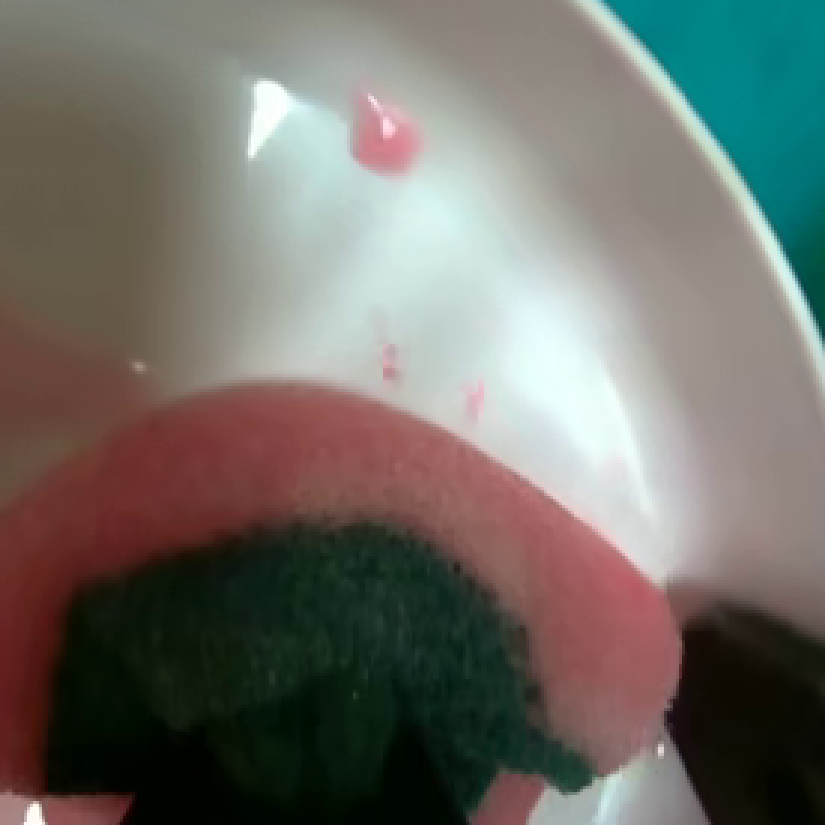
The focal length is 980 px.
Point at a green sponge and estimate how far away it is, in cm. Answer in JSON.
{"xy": [291, 641], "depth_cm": 7.8}
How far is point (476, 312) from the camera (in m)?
0.095
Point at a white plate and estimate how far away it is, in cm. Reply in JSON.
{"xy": [43, 100], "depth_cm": 8.3}
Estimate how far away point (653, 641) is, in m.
0.102
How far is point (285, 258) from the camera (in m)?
0.090
